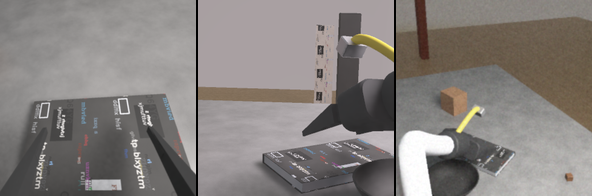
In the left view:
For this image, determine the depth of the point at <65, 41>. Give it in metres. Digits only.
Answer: 0.264
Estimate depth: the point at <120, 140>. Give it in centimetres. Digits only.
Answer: 15.4
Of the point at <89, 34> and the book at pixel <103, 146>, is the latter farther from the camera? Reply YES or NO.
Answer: NO
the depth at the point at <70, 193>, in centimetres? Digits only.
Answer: 13.0
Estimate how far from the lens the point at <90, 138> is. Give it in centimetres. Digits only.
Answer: 15.6
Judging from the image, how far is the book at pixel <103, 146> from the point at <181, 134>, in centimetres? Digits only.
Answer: 10.2
